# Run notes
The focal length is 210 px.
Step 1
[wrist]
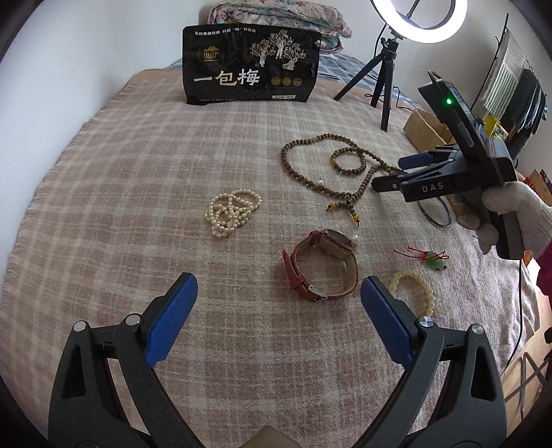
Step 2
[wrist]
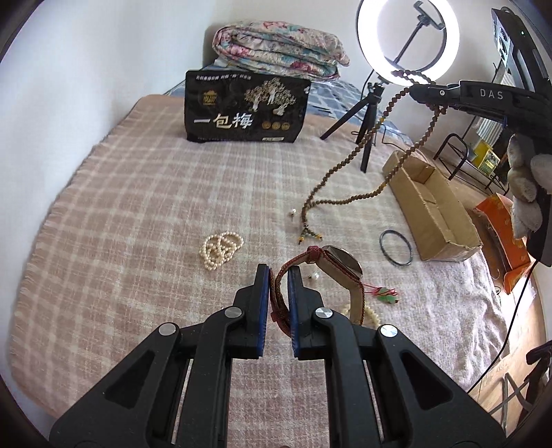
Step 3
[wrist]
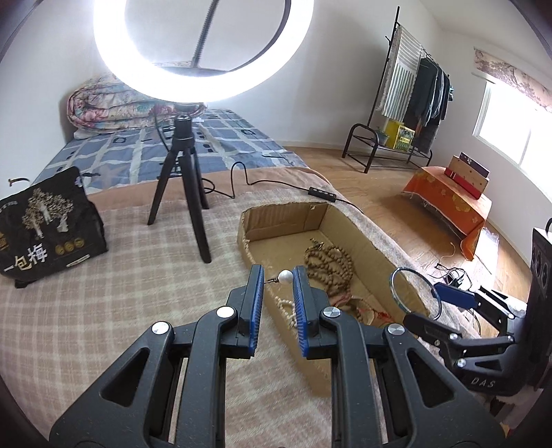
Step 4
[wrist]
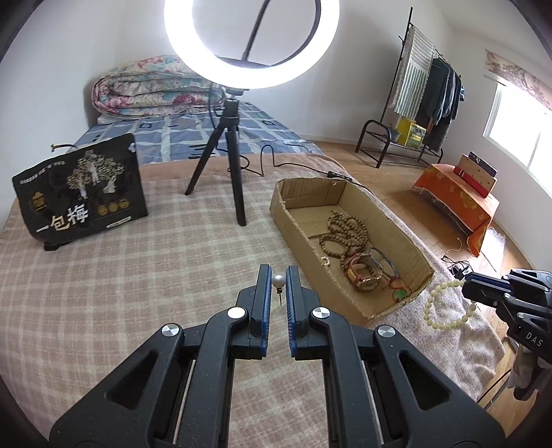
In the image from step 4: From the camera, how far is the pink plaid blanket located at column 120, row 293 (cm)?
Roughly 20.3 centimetres.
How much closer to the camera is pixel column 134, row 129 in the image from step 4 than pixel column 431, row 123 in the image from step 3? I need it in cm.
106.6 centimetres.
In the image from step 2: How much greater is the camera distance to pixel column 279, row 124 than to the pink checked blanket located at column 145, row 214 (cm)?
Roughly 14.6 centimetres.
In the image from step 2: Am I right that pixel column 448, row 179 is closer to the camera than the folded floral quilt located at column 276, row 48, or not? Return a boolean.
False
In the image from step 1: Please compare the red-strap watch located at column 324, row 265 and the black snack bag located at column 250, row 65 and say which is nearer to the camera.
The red-strap watch.
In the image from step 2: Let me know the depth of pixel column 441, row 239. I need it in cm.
Roughly 26.3 centimetres.
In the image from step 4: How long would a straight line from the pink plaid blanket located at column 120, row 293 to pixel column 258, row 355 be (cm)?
Roughly 23.7 centimetres.
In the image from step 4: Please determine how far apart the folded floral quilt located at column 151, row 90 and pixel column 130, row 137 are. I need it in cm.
Roughly 81.3 centimetres.
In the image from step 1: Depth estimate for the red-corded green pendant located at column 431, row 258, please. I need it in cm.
Roughly 19.3 centimetres.
